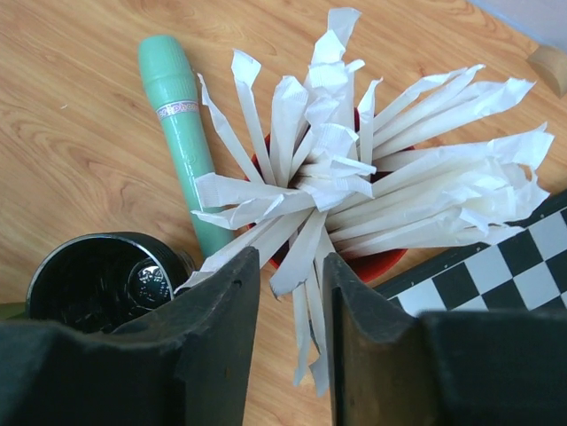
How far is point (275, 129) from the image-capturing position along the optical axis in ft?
0.58

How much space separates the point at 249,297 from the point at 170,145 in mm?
235

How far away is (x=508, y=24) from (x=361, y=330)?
431mm

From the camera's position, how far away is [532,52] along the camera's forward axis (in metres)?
0.37

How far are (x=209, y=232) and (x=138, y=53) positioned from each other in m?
0.17

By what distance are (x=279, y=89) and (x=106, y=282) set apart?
0.717ft

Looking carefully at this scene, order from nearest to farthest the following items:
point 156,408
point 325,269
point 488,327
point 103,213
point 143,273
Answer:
point 488,327 → point 156,408 → point 325,269 → point 143,273 → point 103,213

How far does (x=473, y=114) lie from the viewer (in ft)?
0.49

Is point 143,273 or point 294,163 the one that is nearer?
point 294,163

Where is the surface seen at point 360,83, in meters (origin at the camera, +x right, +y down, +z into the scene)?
(0.076, -0.127, 0.371)

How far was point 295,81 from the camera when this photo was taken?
0.516 ft

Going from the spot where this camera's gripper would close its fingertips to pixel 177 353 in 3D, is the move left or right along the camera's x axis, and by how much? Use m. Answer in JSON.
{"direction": "left", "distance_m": 0.021}

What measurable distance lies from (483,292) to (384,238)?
235 millimetres

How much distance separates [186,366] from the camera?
0.234ft

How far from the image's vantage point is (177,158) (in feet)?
1.10

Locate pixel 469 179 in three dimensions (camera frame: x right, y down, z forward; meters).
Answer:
(0.071, -0.013, 0.140)

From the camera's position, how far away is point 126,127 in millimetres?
366

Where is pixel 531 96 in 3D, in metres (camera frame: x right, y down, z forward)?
(0.254, -0.119, 0.372)

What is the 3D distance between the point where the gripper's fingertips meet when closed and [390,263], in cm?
9.3

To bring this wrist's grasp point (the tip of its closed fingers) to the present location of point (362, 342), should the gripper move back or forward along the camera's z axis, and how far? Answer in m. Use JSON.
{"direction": "back", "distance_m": 0.090}

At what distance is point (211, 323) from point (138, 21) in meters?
0.37

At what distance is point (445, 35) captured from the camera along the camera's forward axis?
0.37 metres

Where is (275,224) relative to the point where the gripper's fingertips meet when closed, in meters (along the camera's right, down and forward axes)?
(-0.006, -0.012, 0.028)

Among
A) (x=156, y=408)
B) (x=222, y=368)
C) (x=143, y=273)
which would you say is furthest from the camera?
(x=143, y=273)

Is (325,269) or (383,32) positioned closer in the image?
(325,269)

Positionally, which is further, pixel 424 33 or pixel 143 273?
pixel 424 33

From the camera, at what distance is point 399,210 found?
0.519 ft
